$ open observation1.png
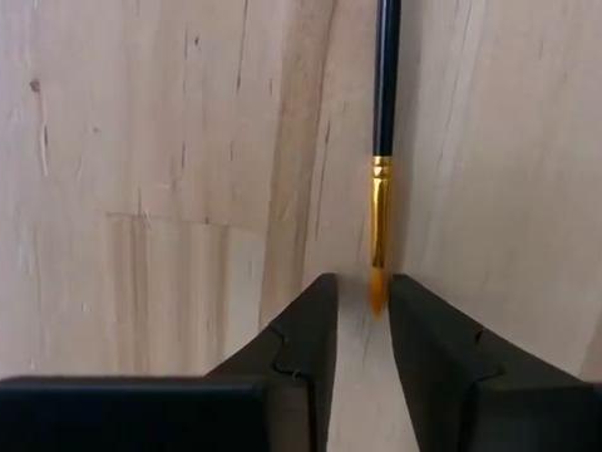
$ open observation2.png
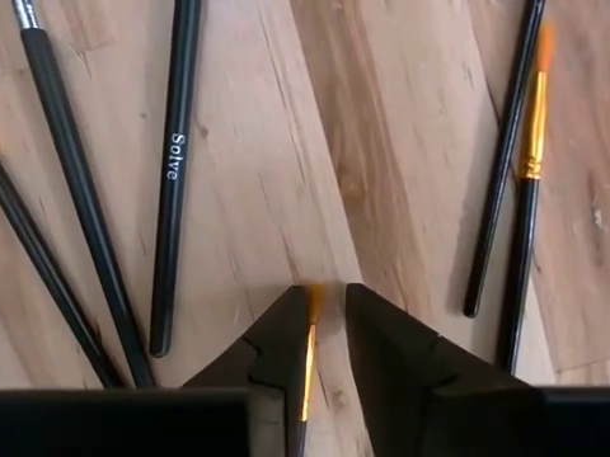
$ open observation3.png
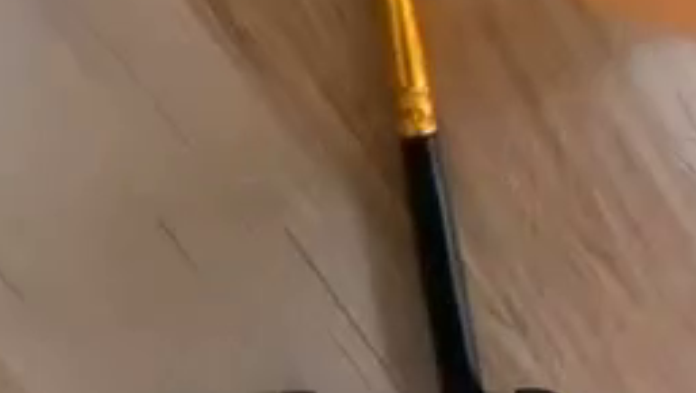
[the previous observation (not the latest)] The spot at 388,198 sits 4.3 inches from the camera.
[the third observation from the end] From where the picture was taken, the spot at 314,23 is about 3.1 inches away.
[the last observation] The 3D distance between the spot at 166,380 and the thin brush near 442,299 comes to 1.3 inches.
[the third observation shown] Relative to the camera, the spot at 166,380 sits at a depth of 4.0 inches.
